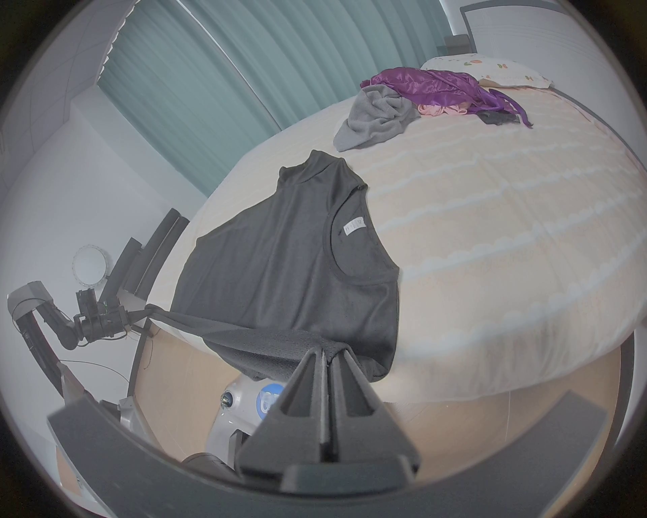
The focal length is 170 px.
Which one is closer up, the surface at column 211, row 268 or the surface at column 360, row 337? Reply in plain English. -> The surface at column 360, row 337.
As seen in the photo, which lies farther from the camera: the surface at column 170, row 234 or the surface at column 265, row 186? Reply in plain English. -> That would be the surface at column 170, row 234.
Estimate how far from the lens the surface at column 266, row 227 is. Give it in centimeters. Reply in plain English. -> Estimated at 35.6 cm.
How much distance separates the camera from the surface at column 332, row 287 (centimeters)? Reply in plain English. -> Its depth is about 20.8 cm.
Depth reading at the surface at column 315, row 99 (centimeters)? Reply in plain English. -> The camera is 115.9 cm from the surface at column 315, row 99.
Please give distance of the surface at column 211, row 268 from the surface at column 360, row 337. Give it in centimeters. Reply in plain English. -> About 38.6 cm.
